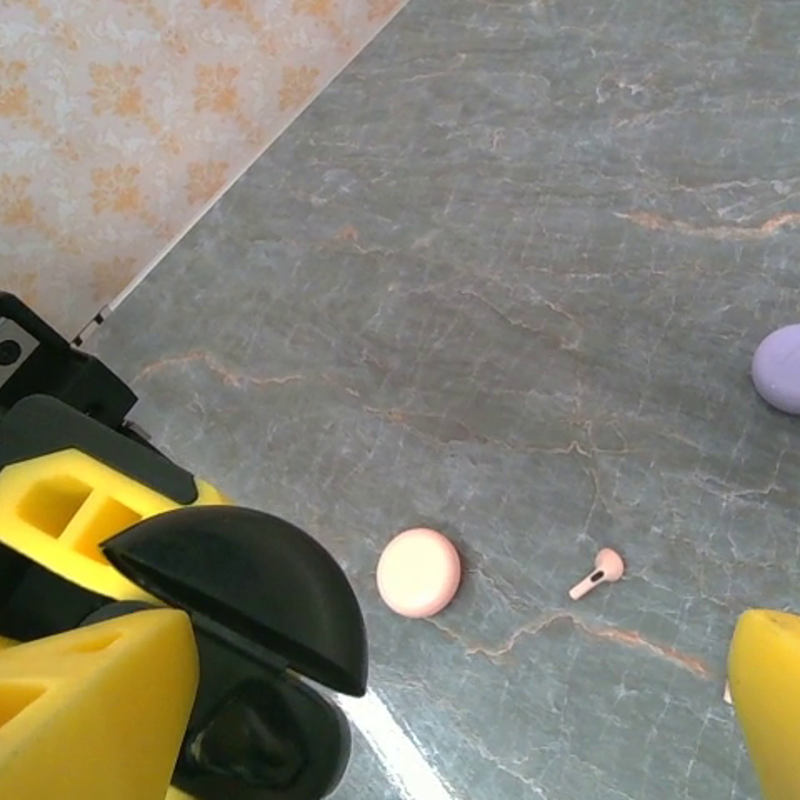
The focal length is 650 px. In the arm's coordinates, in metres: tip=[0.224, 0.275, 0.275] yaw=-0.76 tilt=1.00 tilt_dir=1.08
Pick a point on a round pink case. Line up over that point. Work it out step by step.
Round pink case: at (419, 572)
Where the gripper would land: (670, 713)
Error right in the picture: about -0.123 m
Error up in the picture: about 0.072 m
Picture right, in the arm's axes = (cos(yaw), sin(yaw)) = (cos(-0.76), sin(-0.76)) = (0.725, -0.689)
Picture up, in the arm's axes = (-sin(yaw), cos(yaw)) = (0.689, 0.725)
Move = error right * picture right + error up * picture up = -0.123 * (0.725, -0.689) + 0.072 * (0.689, 0.725) = (-0.040, 0.137) m
Target = tip + move = (0.224, 0.275) + (-0.040, 0.137) = (0.184, 0.412) m
Length of the move = sqrt((-0.040)^2 + 0.137^2) = 0.143 m
Lined up already (within 0.02 m)? 0.143 >= 0.02, so no
